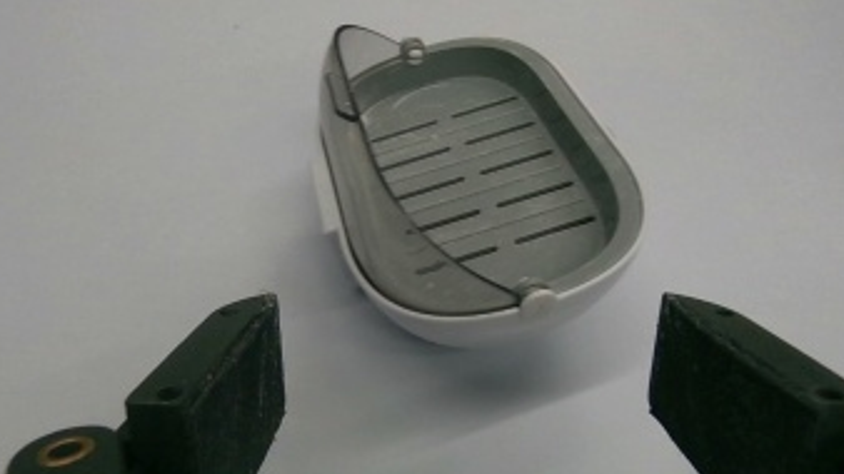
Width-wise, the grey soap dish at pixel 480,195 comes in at 0.099 metres.
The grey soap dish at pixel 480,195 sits 0.178 metres from the camera.
